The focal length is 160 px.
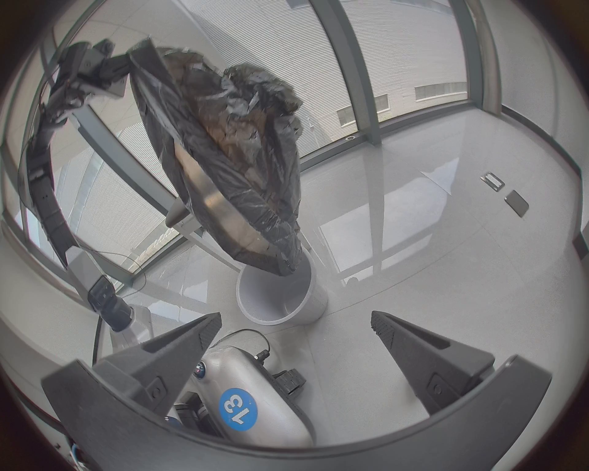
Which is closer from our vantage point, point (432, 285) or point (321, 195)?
point (432, 285)

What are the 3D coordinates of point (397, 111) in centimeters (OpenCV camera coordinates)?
(79.8, -95.5, 89.1)

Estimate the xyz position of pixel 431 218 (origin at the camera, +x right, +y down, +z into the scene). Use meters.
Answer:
(0.548, -0.068, 0.511)

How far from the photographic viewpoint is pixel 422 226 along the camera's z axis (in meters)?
0.514

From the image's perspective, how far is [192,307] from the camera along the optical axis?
789 mm

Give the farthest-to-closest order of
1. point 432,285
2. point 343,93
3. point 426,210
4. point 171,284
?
1. point 171,284
2. point 343,93
3. point 426,210
4. point 432,285

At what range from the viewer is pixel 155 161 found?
79.9 centimetres

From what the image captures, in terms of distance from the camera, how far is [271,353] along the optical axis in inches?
19.49

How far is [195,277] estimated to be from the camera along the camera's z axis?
3.023ft

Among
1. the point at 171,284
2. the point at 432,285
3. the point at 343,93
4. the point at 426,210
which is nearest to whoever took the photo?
the point at 432,285

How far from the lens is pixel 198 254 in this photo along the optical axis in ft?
3.471

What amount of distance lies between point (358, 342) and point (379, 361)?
8.8 cm

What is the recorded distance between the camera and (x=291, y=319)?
322 millimetres

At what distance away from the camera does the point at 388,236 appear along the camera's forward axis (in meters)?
0.562

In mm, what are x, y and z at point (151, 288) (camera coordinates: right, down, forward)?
(-1352, 499, 1151)

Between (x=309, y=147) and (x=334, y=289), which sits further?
(x=309, y=147)

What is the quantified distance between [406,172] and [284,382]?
1.007m

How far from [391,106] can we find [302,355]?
158.4cm

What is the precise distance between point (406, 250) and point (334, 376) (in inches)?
19.21

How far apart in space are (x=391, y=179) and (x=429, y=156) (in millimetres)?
328

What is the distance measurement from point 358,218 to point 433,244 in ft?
1.069

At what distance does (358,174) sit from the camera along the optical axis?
2.701 ft

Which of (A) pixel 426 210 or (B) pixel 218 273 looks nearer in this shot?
(A) pixel 426 210
